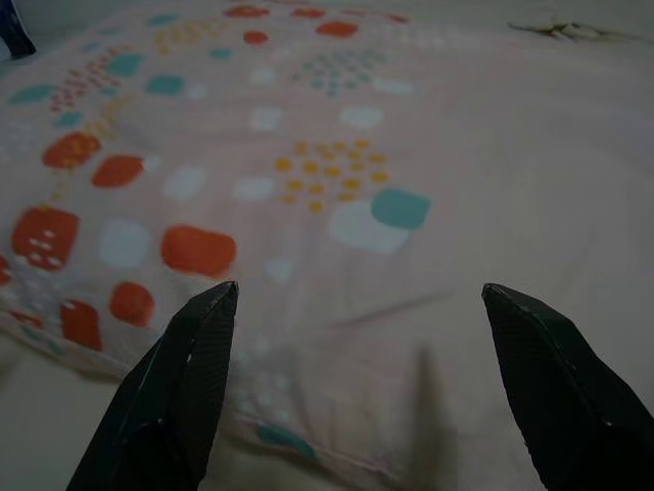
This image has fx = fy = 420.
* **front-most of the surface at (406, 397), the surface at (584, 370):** The surface at (584, 370).
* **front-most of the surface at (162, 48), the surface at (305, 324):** The surface at (305, 324).
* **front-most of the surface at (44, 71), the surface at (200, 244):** The surface at (200, 244).
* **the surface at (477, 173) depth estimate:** 8 inches.
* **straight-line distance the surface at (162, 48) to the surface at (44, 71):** 4 inches.
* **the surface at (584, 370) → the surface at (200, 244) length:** 7 inches.
